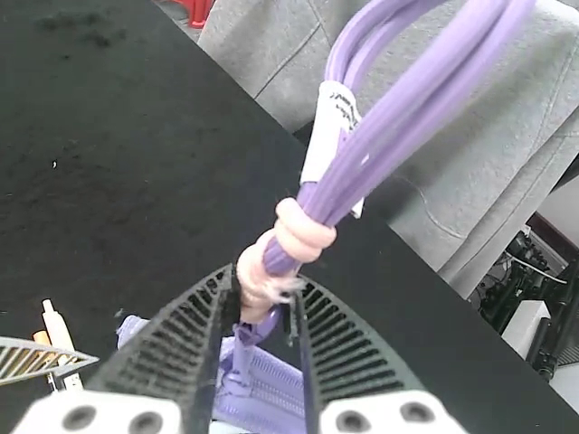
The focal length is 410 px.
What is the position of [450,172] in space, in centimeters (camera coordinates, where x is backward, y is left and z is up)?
(-62.5, -25.4, 6.2)

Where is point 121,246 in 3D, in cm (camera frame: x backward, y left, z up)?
(-40.2, 16.0, -3.3)

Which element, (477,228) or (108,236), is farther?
(477,228)

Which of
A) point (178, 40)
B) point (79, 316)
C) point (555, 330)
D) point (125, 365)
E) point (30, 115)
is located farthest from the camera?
point (555, 330)

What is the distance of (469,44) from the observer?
0.080 metres

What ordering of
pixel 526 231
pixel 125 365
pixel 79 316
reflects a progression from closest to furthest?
pixel 125 365 → pixel 79 316 → pixel 526 231

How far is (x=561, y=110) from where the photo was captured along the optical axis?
51.5 cm

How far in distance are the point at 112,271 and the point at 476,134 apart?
50.1 cm

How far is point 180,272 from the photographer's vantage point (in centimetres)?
40.5

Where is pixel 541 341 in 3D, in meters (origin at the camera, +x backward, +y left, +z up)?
(-1.162, -0.730, -0.366)

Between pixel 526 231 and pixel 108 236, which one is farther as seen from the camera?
pixel 526 231

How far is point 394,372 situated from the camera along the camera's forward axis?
8.5cm

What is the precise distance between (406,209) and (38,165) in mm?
541

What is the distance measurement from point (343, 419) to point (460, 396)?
1.355ft

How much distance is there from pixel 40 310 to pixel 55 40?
36.7 centimetres

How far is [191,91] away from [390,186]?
1.204 feet

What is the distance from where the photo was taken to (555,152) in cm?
56.0

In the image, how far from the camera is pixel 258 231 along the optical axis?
17.96 inches

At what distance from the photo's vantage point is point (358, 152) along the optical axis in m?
0.094

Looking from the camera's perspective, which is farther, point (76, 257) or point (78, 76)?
point (78, 76)

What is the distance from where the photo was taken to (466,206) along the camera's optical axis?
63.1 centimetres

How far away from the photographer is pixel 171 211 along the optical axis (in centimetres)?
43.9

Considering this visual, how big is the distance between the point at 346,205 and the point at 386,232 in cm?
42.1
